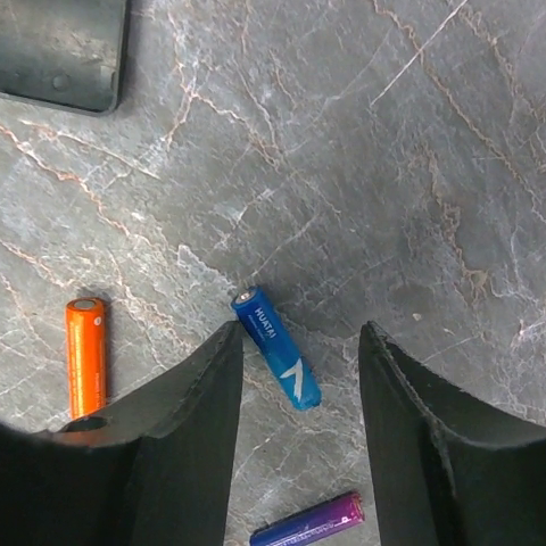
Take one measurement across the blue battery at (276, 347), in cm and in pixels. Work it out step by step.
Physical size ≈ 4.2 cm
Opposite edges: (243, 293), (313, 406)
Size in pixels = √((313 − 243)² + (406 − 293)²) = 133 px
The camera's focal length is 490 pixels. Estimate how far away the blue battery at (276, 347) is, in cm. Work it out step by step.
Distance from the camera = focal length × physical size / size in pixels = 490 × 4.2 / 133 = 15.5 cm
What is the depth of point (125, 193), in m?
0.134
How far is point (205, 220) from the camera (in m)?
0.140
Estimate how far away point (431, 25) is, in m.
0.128
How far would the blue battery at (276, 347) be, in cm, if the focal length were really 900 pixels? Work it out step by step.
Distance from the camera = focal length × physical size / size in pixels = 900 × 4.2 / 133 = 28.4 cm
